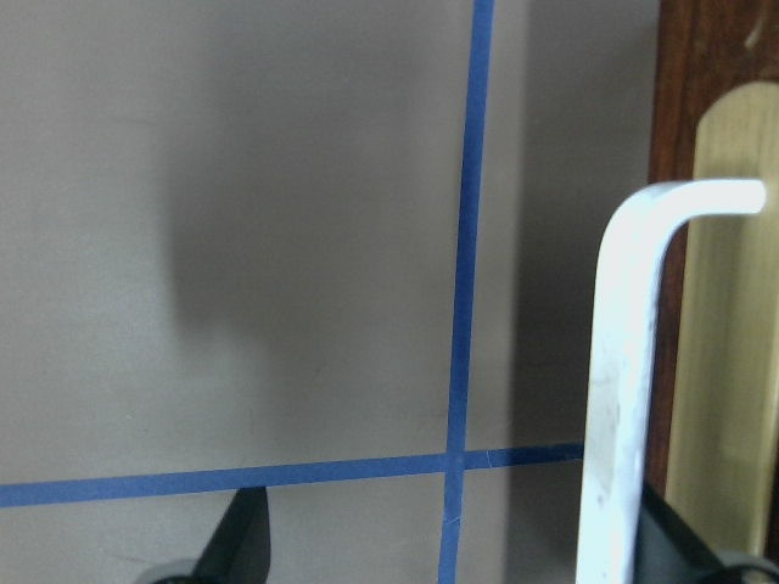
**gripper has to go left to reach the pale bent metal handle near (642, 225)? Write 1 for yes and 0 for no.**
0

